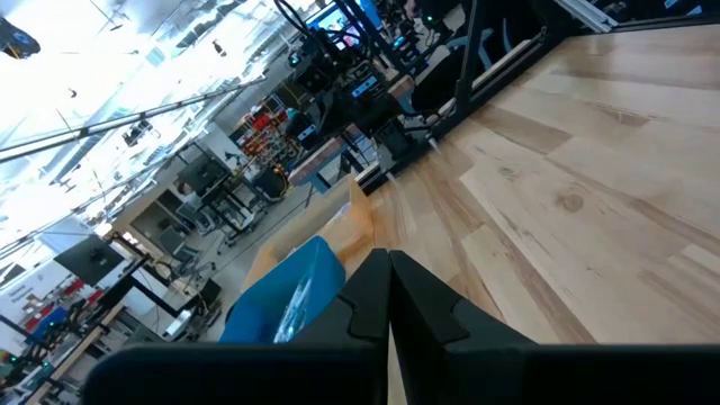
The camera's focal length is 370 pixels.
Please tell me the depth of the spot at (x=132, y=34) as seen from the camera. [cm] Maybe 415.8 centimeters.
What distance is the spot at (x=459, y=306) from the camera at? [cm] The spot at (x=459, y=306) sits about 6.9 centimeters away.
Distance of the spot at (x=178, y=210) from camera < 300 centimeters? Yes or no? No
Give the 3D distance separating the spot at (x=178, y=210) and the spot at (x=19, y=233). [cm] Roughly 164.2 centimeters.
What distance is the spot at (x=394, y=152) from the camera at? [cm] Estimated at 75.5 centimeters.
